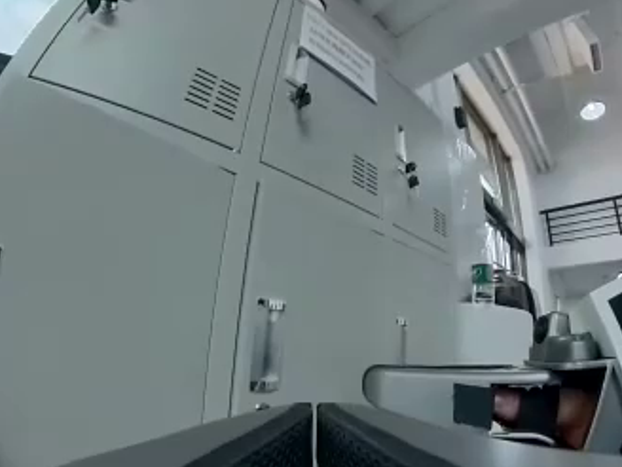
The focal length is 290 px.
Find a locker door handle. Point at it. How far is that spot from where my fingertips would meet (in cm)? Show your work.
Where the fingertips would meet: pixel (325, 397), depth ≈ 11.0 cm
Locker door handle: pixel (266, 355), depth ≈ 32.8 cm
Forward = object depth − fingertip depth = 32.8 − 11.0 = 21.8 cm
Right of the fingertips ≈ -5.5 cm
Down from the fingertips ≈ 5.4 cm
Straight-line distance = √(forward² + right² + down²) = √(21.8² + (-5.5)² + 5.4²) = 23.1 cm
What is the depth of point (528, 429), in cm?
10.8
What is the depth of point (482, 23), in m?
1.039
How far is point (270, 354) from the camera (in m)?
0.331
